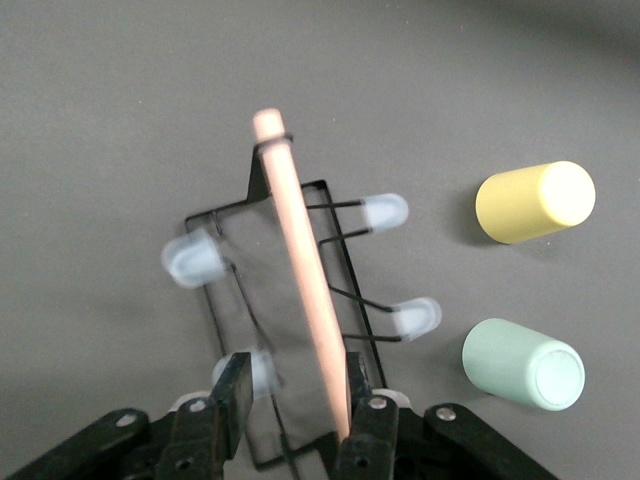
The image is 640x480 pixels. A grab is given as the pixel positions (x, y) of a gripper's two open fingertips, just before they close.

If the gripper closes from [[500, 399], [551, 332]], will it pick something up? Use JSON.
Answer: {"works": true}

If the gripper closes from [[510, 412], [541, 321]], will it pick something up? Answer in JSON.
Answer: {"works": true}

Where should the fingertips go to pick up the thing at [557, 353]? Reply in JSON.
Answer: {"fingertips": [[514, 414], [536, 319]]}

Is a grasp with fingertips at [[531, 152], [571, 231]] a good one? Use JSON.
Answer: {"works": true}

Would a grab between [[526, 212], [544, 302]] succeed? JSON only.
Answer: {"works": false, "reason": "finger_hits_object"}

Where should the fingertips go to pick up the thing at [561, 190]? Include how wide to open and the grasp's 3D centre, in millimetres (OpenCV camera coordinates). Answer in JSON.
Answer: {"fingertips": [[525, 158], [549, 244]], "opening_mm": 85, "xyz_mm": [203, -41, 364]}

